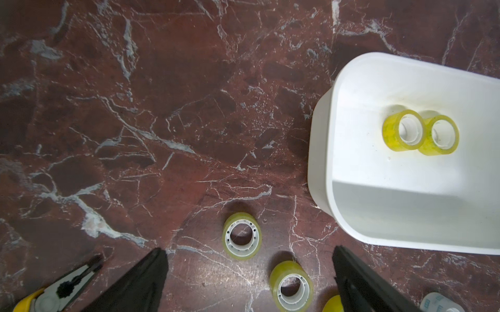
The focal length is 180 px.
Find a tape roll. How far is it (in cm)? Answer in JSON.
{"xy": [276, 280], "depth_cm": 18.8}
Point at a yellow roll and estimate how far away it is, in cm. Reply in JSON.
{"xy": [441, 139], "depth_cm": 22.6}
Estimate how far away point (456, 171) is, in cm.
24.0
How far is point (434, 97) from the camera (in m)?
0.213
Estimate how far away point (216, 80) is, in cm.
20.9
